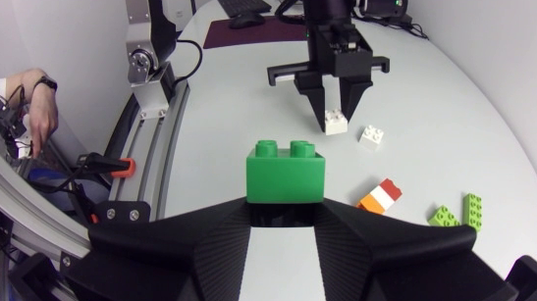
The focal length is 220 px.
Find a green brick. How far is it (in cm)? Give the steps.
Pixel: (285, 170)
Opposite edges: (246, 172), (324, 172)
Size in pixels = 324 − 246 = 78 px
True size ≈ 3.1 cm
Depth = focal length × true size ÷ size in pixels = 220 × 3.1 ÷ 78 = 8.7 cm
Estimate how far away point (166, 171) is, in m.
0.29
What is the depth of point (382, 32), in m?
0.71
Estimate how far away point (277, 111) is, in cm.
39.7
